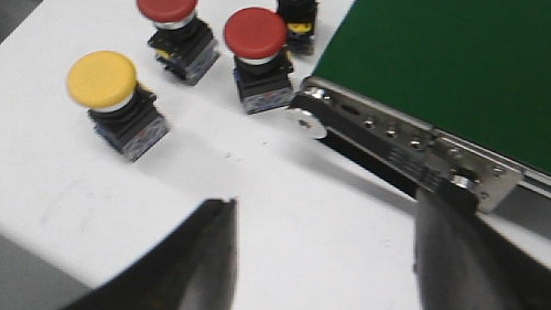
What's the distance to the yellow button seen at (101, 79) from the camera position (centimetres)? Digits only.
30.6

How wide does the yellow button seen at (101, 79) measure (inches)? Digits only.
1.5

